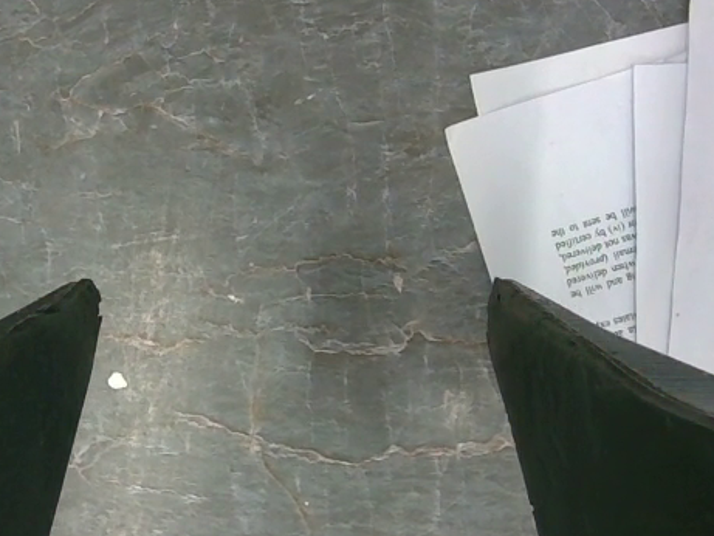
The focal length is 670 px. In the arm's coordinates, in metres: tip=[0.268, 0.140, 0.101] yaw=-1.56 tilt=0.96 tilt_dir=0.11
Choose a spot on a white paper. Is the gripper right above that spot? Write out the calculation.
White paper: pixel (542, 154)
Spot straight below the gripper: (330, 282)
Offset right in the image ≈ 0.074 m
Offset up in the image ≈ 0.044 m
Image right, in the arm's axes = (cos(yaw), sin(yaw)) = (cos(-1.56), sin(-1.56)) = (0.011, -1.000)
Image up, in the arm's axes = (-sin(yaw), cos(yaw)) = (1.000, 0.011)
Move = offset right * image right + offset up * image up = 0.074 * (0.011, -1.000) + 0.044 * (1.000, 0.011) = (0.045, -0.074) m
Goal = tip + move = (0.268, 0.140) + (0.045, -0.074) = (0.313, 0.066) m
Length of the move = sqrt(0.045^2 + (-0.074)^2) = 0.087 m
Lined up (within 0.02 m)? 0.087 >= 0.02, so no
